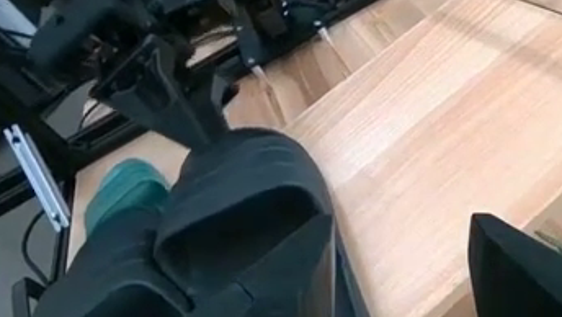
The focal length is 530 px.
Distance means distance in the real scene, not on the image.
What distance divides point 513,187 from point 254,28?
565 mm

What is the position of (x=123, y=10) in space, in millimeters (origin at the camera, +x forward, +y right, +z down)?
(334, -93, -89)

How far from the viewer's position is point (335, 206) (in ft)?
1.10

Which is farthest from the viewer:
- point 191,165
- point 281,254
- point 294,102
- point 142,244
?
point 294,102

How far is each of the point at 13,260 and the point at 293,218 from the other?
621 mm

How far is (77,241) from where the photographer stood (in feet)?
2.34

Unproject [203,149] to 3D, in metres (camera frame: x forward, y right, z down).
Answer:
(0.368, -0.050, -0.006)

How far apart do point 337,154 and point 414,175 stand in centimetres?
6.3

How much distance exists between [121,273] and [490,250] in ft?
0.79

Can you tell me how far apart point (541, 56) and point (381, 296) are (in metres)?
0.19

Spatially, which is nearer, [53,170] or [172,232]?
[172,232]

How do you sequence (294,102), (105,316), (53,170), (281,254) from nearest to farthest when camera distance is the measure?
(281,254)
(105,316)
(294,102)
(53,170)

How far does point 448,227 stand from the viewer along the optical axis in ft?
0.93

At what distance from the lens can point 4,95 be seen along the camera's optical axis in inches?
29.10

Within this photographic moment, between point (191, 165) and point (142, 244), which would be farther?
point (191, 165)

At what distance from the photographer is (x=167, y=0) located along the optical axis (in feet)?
1.13

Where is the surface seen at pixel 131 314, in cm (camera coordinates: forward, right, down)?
(28.4, -7.4, 7.9)

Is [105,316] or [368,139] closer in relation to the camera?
[105,316]

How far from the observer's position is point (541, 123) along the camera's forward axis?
0.30 metres

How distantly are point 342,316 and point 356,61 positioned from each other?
0.49 meters

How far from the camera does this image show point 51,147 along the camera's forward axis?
0.80m

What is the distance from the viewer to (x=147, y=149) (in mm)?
783

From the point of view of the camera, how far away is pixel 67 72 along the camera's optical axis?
13.74 inches
